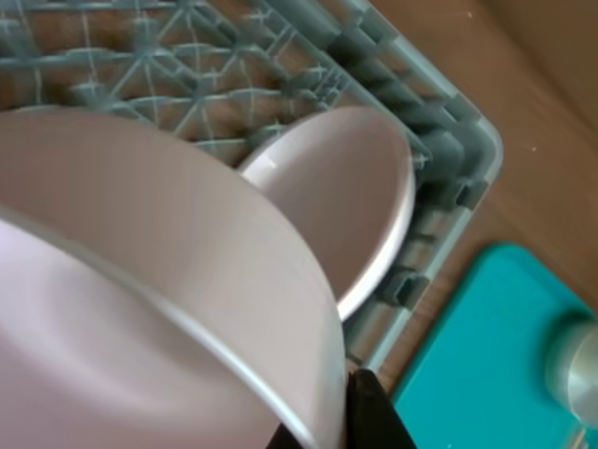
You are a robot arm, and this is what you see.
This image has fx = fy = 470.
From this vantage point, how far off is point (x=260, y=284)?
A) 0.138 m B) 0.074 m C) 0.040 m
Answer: B
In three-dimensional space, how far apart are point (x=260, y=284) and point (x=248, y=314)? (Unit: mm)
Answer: 7 mm.
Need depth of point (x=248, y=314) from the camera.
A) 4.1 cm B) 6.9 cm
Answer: B
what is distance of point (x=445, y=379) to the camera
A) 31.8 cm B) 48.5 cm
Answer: B
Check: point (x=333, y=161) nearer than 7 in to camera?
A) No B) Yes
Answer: A
